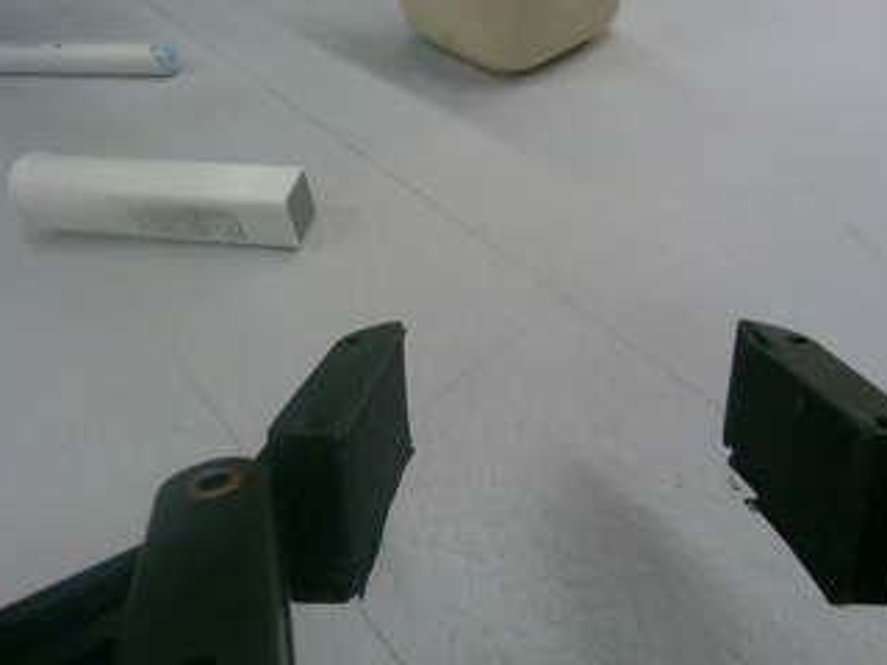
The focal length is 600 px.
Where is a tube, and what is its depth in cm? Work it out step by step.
Pixel: (156, 200)
Edge pixels: (8, 191), (315, 208)
Apparent size = √((315 − 8)² + (208 − 191)²) = 307 px
True size ≈ 9.1 cm
Depth = focal length × true size / apparent size = 600 × 9.1 / 307 = 17.8 cm
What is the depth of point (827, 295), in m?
0.17
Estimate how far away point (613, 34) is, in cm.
28.0
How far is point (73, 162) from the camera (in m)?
0.18
